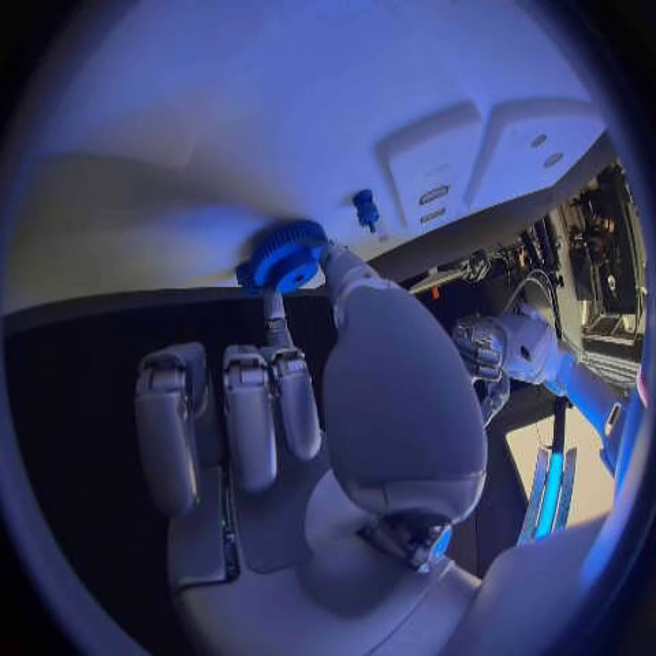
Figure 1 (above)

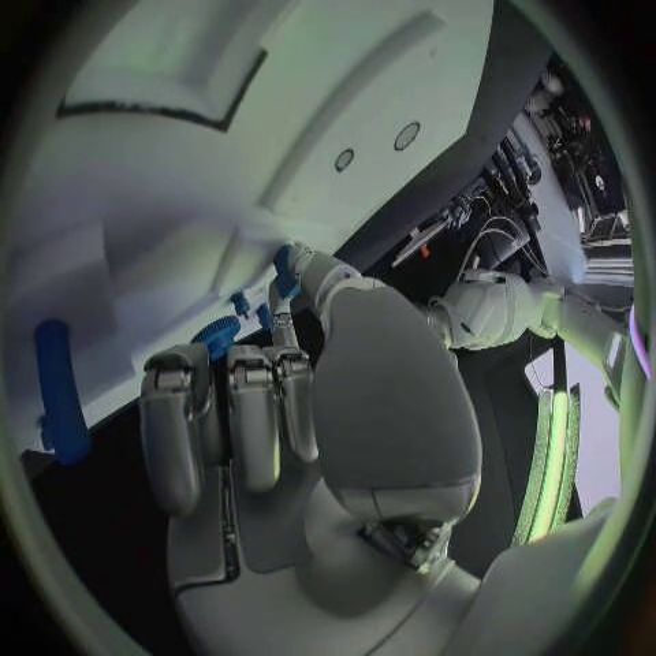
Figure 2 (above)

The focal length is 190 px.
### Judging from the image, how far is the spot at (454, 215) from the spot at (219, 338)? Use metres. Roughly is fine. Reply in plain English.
It's about 1.47 meters.

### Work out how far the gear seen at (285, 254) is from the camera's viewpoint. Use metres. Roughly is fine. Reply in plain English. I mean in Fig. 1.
About 0.12 meters from the camera.

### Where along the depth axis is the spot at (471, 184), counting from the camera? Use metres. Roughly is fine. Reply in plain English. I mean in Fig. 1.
Maybe 0.10 meters.

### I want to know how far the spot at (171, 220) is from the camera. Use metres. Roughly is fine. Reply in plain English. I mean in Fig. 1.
The spot at (171, 220) sits about 0.06 meters away.

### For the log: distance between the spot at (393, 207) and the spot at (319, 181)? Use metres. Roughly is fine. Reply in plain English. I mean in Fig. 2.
My estimate is 0.18 meters.

